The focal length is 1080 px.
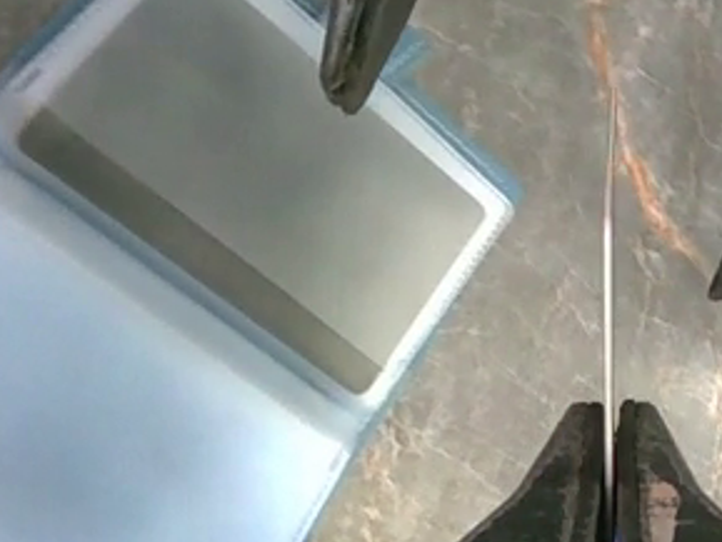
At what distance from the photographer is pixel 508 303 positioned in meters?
0.27

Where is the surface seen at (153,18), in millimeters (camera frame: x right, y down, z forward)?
(-40, -51, 236)

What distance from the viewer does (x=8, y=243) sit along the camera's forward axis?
0.22m

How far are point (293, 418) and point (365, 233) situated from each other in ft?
0.14

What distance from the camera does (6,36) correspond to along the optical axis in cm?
23.7

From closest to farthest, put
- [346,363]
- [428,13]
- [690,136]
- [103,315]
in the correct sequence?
[103,315] < [346,363] < [428,13] < [690,136]

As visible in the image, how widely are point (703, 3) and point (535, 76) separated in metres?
0.07

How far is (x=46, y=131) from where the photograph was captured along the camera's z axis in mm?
224

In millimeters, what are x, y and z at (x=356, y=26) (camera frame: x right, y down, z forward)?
(0, -33, 152)

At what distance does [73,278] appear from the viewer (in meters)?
0.22

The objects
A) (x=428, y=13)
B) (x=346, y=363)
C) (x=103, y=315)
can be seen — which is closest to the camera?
(x=103, y=315)

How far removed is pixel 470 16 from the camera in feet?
0.94

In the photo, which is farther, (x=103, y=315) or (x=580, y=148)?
(x=580, y=148)

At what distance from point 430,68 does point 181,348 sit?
0.329 feet

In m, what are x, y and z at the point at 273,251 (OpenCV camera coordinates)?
(-0.017, -0.004, 0.237)

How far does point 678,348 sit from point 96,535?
16.2 cm

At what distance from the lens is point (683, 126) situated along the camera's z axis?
0.31m

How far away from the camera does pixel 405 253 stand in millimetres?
247

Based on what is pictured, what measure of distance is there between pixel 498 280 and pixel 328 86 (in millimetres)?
124

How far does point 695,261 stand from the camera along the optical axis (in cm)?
30.5

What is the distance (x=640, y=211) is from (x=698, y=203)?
0.02 meters

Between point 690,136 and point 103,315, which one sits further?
point 690,136
